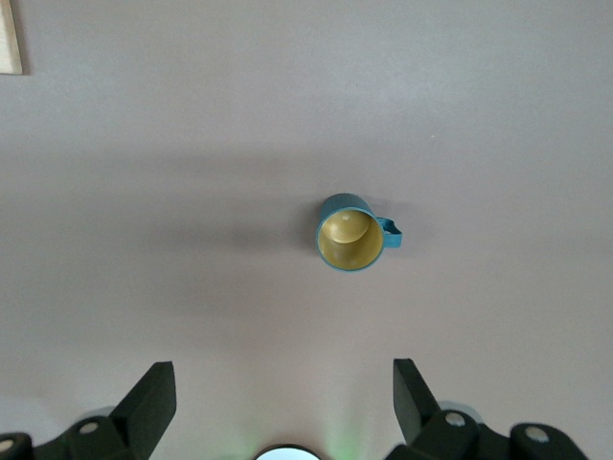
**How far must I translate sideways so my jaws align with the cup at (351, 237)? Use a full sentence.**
To line the gripper up with the cup at (351, 237), it needs to move 0.076 meters right.

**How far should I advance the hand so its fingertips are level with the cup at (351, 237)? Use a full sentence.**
For the fingertips to be even with the cup at (351, 237), the arm must advance 0.369 meters.

